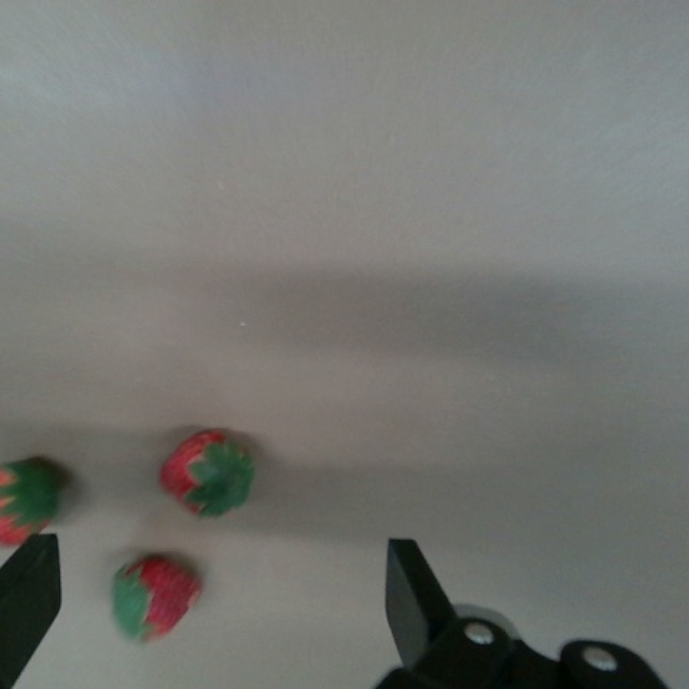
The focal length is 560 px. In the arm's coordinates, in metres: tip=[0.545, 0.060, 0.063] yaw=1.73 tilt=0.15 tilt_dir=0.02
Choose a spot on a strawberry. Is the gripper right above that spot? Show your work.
Strawberry: at (208, 472)
Going straight down, the gripper lands at: (236, 478)
Gap right in the picture ≈ -0.011 m
Gap up in the picture ≈ 0.003 m
Picture right, in the arm's axes = (cos(yaw), sin(yaw)) = (cos(1.73), sin(1.73)) = (-0.159, 0.987)
Picture up, in the arm's axes = (-sin(yaw), cos(yaw)) = (-0.987, -0.159)
Move = gap right × picture right + gap up × picture up = -0.011 × (-0.159, 0.987) + 0.003 × (-0.987, -0.159) = (-0.001, -0.011) m
New position = tip + move = (0.545, 0.060) + (-0.001, -0.011) = (0.544, 0.049) m
Length of the move = √((-0.001)² + (-0.011)²) = 0.011 m
Lined up (within 0.02 m)? 0.011 < 0.02, so yes
